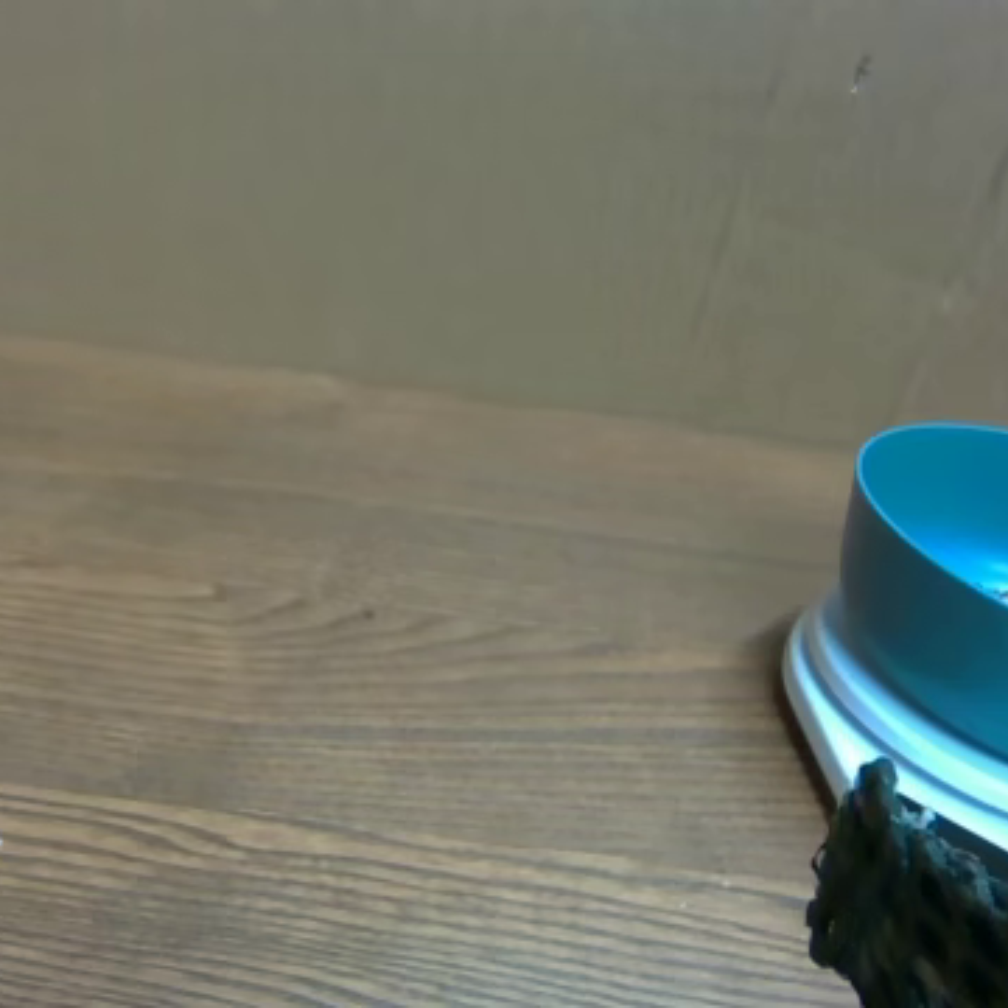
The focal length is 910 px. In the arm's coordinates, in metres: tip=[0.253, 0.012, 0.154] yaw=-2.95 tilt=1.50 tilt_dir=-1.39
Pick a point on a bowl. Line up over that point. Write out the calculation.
Bowl: at (995, 508)
Spot straight below the gripper: below the image
Gap right in the image ≈ 0.271 m
Gap up in the image ≈ 0.277 m
Image right, in the arm's axes = (cos(yaw), sin(yaw)) = (cos(-2.95), sin(-2.95)) = (-0.982, -0.190)
Image up, in the arm's axes = (-sin(yaw), cos(yaw)) = (0.190, -0.982)
Move = gap right × image right + gap up × image up = 0.271 × (-0.982, -0.190) + 0.277 × (0.190, -0.982) = (-0.213, -0.324) m
Target = tip + move = (0.253, 0.012) + (-0.213, -0.324) = (0.040, -0.312) m
Distance to move = √((-0.213)² + (-0.324)²) = 0.388 m
Lined up to begin with (within 0.02 m)? 0.388 ≥ 0.02, so no
